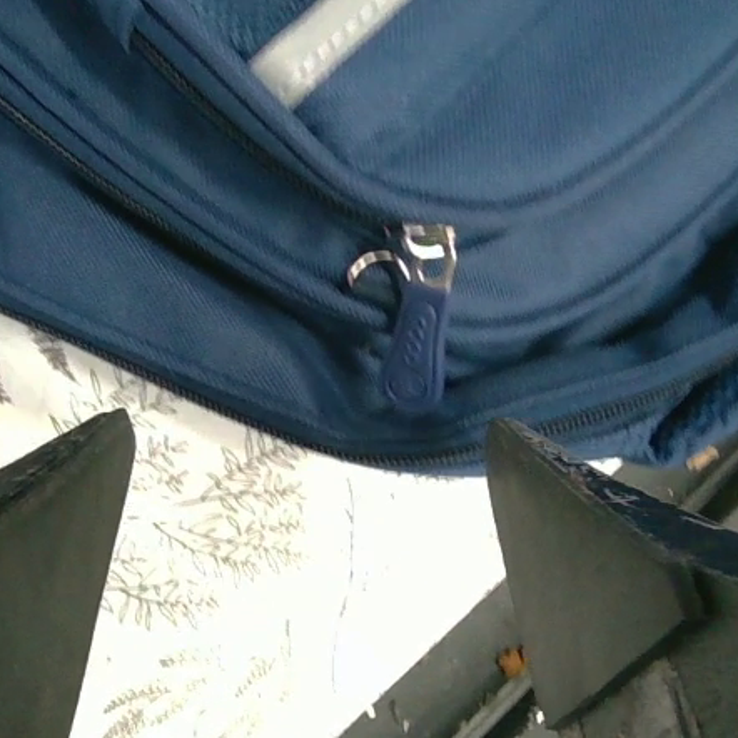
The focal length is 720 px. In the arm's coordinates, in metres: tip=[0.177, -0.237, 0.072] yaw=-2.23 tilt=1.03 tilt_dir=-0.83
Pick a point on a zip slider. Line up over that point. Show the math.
Zip slider: at (413, 371)
Spot straight below the gripper: (283, 435)
Error right in the picture ≈ 0.022 m
Error up in the picture ≈ 0.013 m
Picture right, in the arm's axes = (cos(yaw), sin(yaw)) = (cos(-2.23), sin(-2.23)) = (-0.612, -0.790)
Picture up, in the arm's axes = (-sin(yaw), cos(yaw)) = (0.790, -0.612)
Move = error right · picture right + error up · picture up = 0.022 · (-0.612, -0.790) + 0.013 · (0.790, -0.612) = (-0.003, -0.025) m
Target = tip + move = (0.177, -0.237) + (-0.003, -0.025) = (0.174, -0.262) m
Distance to move = √((-0.003)² + (-0.025)²) = 0.025 m
Lined up to begin with (within 0.02 m)? 0.025 ≥ 0.02, so no
